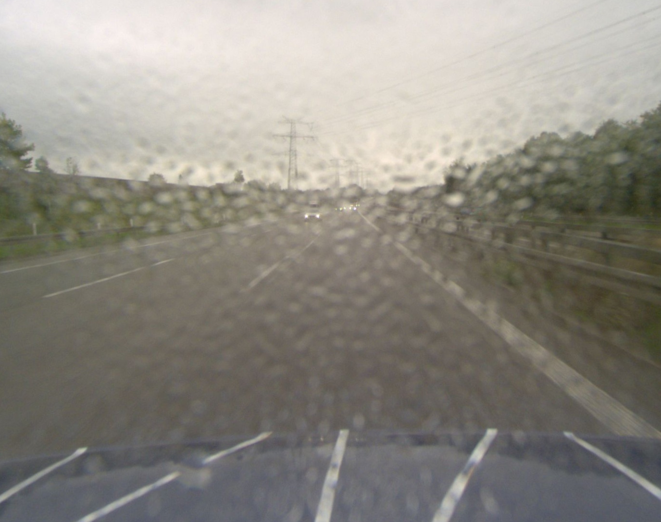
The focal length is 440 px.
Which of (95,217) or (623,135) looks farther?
(623,135)

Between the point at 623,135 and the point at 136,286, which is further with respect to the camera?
the point at 623,135

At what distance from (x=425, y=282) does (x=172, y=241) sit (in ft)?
59.1

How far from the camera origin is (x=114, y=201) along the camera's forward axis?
161 ft

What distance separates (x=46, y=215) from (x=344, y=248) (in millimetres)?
33117

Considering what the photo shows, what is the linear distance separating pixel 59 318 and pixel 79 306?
0.89 metres

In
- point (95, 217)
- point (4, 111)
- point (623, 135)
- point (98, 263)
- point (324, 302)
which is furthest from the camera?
point (623, 135)

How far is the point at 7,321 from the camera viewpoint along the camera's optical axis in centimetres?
731

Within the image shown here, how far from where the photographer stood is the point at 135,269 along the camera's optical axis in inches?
508

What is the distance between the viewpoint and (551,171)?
73.8m

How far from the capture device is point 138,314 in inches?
297

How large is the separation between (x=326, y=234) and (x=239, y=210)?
54816mm

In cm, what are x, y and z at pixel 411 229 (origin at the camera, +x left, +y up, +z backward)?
(-490, 194, -2594)

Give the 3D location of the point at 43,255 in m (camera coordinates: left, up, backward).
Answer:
(11.68, 0.34, -18.42)

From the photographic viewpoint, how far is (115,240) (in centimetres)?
2443

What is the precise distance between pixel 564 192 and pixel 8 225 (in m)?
69.2

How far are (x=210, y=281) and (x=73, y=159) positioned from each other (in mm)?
50338

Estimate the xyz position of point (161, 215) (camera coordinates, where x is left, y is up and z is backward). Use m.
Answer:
(20.44, 5.80, -53.72)

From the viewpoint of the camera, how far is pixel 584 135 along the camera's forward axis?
68637mm

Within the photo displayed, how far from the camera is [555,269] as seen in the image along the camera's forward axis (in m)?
7.00

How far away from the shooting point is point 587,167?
2350 inches

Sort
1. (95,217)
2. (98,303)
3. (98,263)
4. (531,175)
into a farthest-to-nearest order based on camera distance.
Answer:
(531,175) > (95,217) > (98,263) > (98,303)
